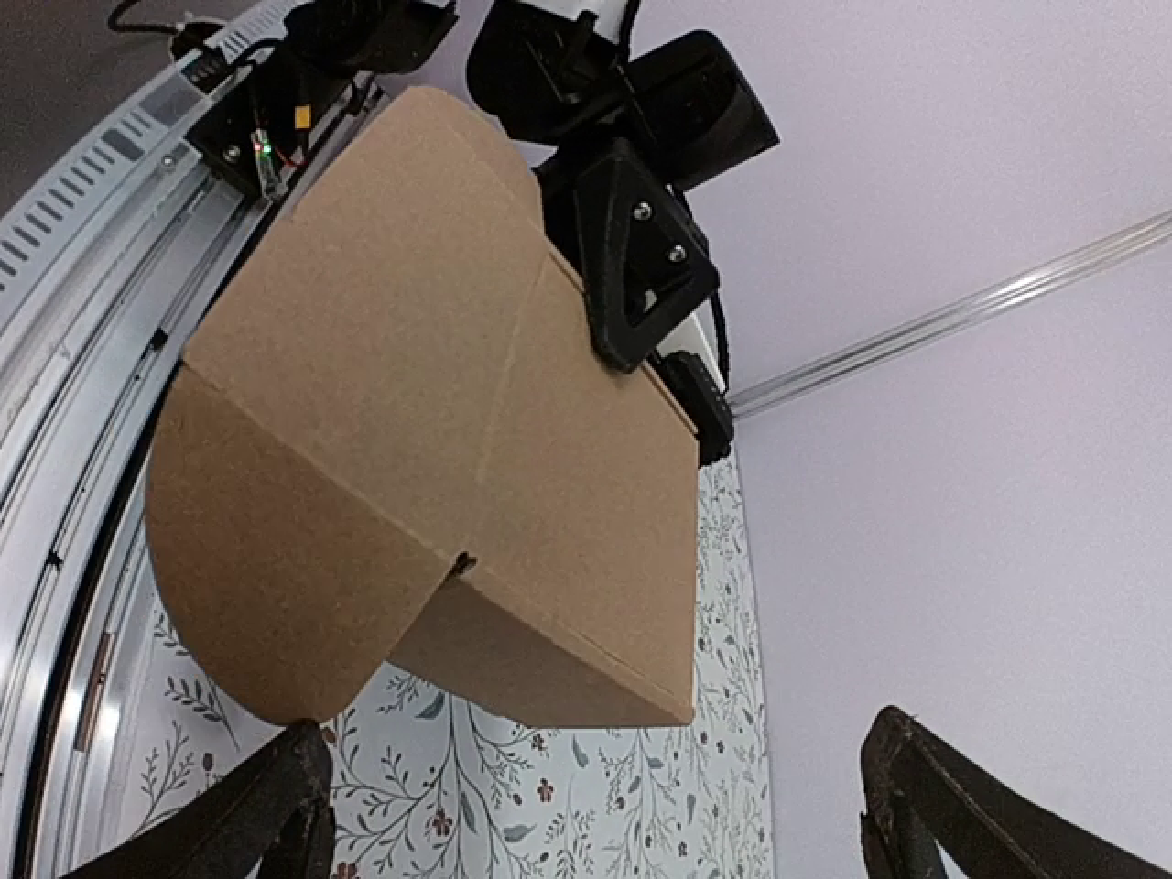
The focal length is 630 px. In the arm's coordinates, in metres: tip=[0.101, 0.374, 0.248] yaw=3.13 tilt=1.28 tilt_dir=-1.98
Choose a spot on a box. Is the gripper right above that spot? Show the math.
Box: pixel (405, 471)
Spot straight below the gripper: (173, 763)
Gap right in the picture: about -0.036 m (measured in the arm's xy plane; from this camera angle, the point appears right of the landing spot)
Gap up in the picture: about 0.043 m
Picture right, in the arm's axes = (cos(yaw), sin(yaw)) = (cos(3.13), sin(3.13)) = (-1.000, 0.012)
Picture up, in the arm's axes = (-sin(yaw), cos(yaw)) = (-0.012, -1.000)
Move = gap right * picture right + gap up * picture up = -0.036 * (-1.000, 0.012) + 0.043 * (-0.012, -1.000) = (0.035, -0.043) m
New position = tip + move = (0.101, 0.374) + (0.035, -0.043) = (0.136, 0.331) m
Length of the move = sqrt(0.035^2 + (-0.043)^2) = 0.055 m
Lined up (within 0.02 m)? 0.055 >= 0.02, so no
